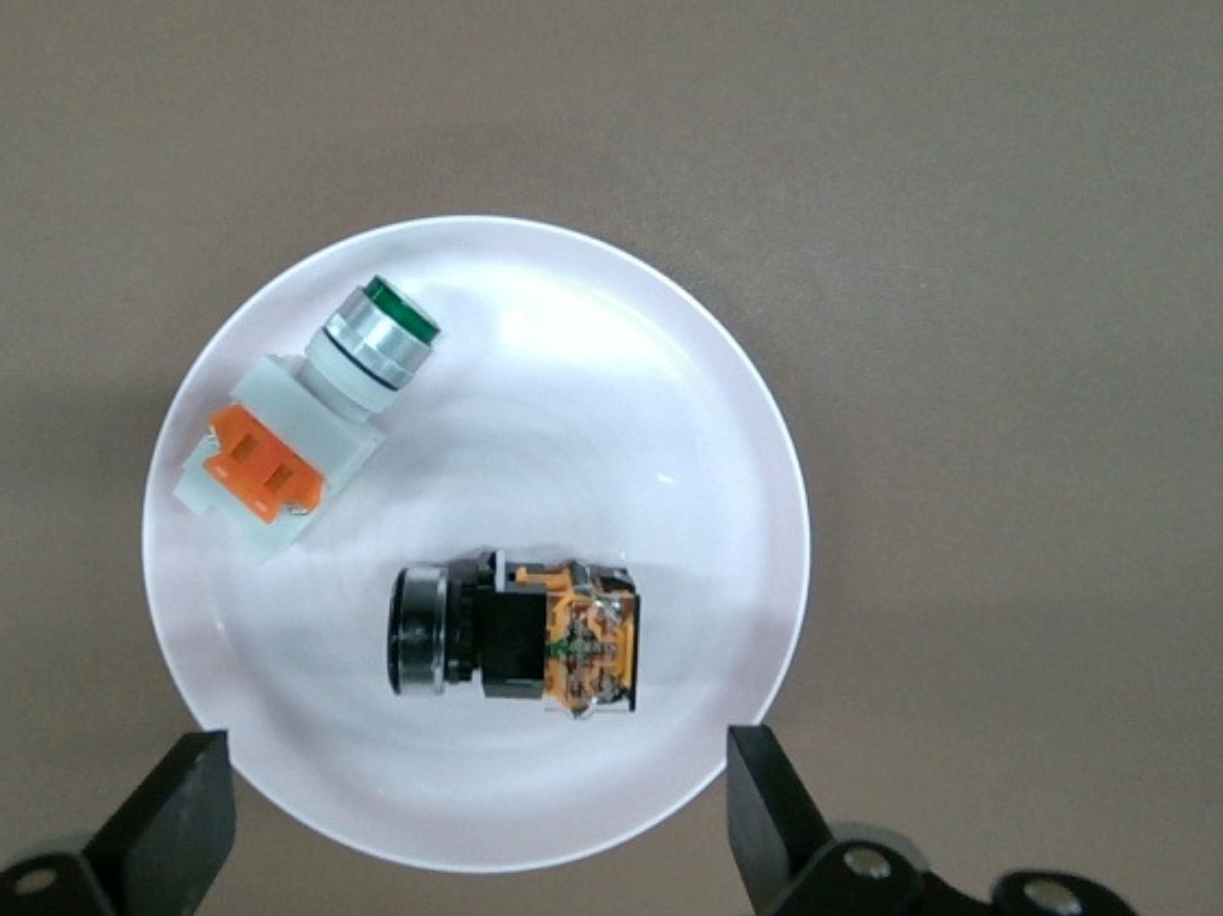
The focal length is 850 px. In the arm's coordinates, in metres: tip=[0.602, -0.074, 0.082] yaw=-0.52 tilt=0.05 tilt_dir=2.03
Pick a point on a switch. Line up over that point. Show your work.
Switch: at (512, 636)
Spot straight below the gripper: (501, 640)
Gap right in the picture ~ 0.004 m
Gap up in the picture ~ 0.001 m
Picture right, in the arm's axes = (cos(yaw), sin(yaw)) = (cos(-0.52), sin(-0.52)) = (0.868, -0.497)
Picture up, in the arm's axes = (-sin(yaw), cos(yaw)) = (0.497, 0.868)
Move = gap right * picture right + gap up * picture up = 0.004 * (0.868, -0.497) + 0.001 * (0.497, 0.868) = (0.004, -0.001) m
Goal = tip + move = (0.602, -0.074) + (0.004, -0.001) = (0.606, -0.075) m
Distance to move = sqrt(0.004**2 + (-0.001)**2) = 0.004 m
Lined up before the move (within 0.02 m)? 0.004 < 0.02, so yes
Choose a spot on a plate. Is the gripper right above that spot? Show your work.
Plate: at (703, 434)
Spot straight below the gripper: (501, 640)
Gap right in the picture ~ 0.058 m
Gap up in the picture ~ 0.053 m
Picture right, in the arm's axes = (cos(yaw), sin(yaw)) = (cos(-0.52), sin(-0.52)) = (0.868, -0.497)
Picture up, in the arm's axes = (-sin(yaw), cos(yaw)) = (0.497, 0.868)
Move = gap right * picture right + gap up * picture up = 0.058 * (0.868, -0.497) + 0.053 * (0.497, 0.868) = (0.077, 0.017) m
Goal = tip + move = (0.602, -0.074) + (0.077, 0.017) = (0.679, -0.057) m
Distance to move = sqrt(0.077**2 + 0.017**2) = 0.079 m
Lined up (within 0.02 m)? 0.079 >= 0.02, so no
